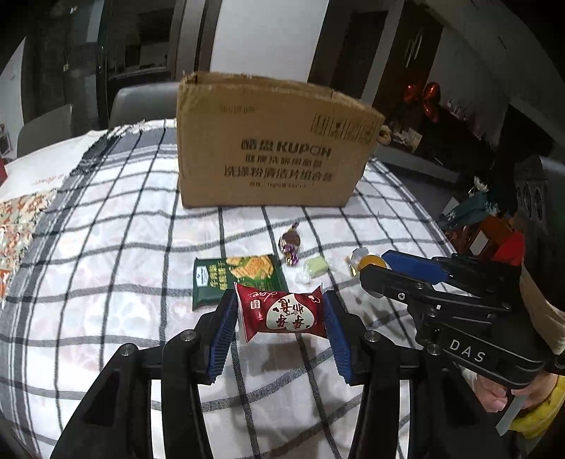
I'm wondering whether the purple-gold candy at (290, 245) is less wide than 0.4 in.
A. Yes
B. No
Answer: B
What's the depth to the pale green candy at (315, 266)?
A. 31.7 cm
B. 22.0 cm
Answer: B
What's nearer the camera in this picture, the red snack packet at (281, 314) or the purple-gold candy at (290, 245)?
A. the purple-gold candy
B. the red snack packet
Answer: B
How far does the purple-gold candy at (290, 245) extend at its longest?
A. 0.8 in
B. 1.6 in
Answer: B
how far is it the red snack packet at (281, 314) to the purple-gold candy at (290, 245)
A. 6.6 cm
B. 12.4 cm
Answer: B
